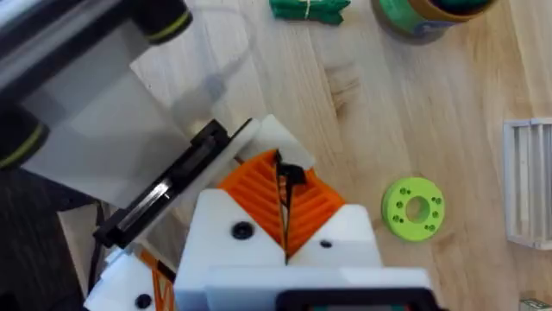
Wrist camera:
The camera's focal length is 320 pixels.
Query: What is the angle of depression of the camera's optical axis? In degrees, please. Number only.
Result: 79
